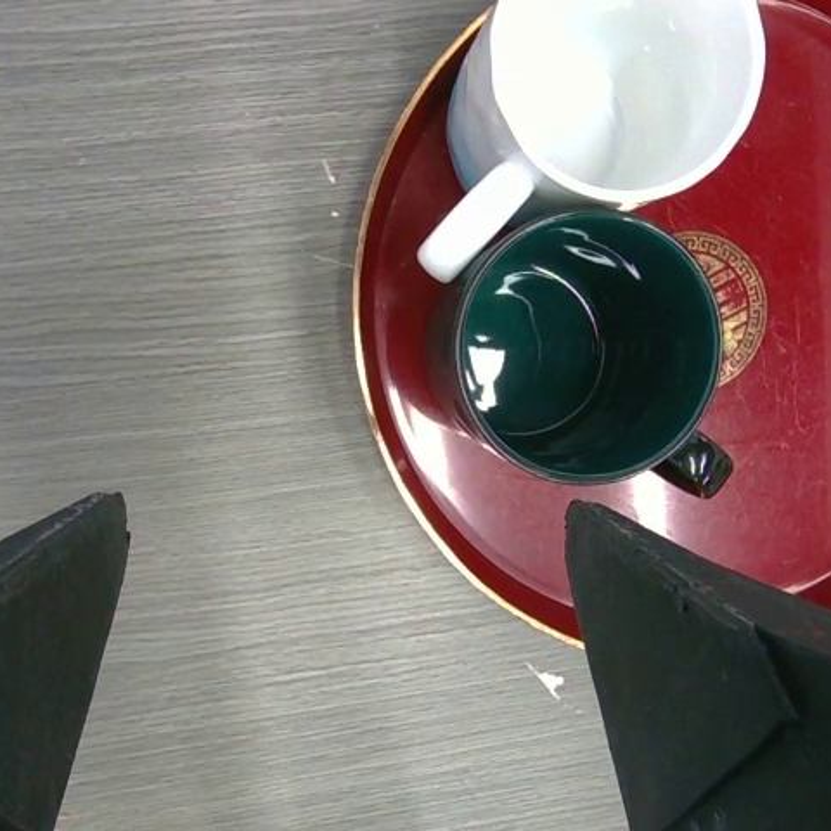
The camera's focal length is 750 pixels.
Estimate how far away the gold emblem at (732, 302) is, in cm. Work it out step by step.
True size ≈ 5.8 cm
Endpoints: (712, 234), (749, 360)
Size in pixels = √((749 − 712)² + (360 − 234)²) = 131 px
Distance = focal length × true size / size in pixels = 750 × 5.8 / 131 = 33.2 cm
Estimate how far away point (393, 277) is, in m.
0.315
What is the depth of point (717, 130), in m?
0.238
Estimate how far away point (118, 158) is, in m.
0.306
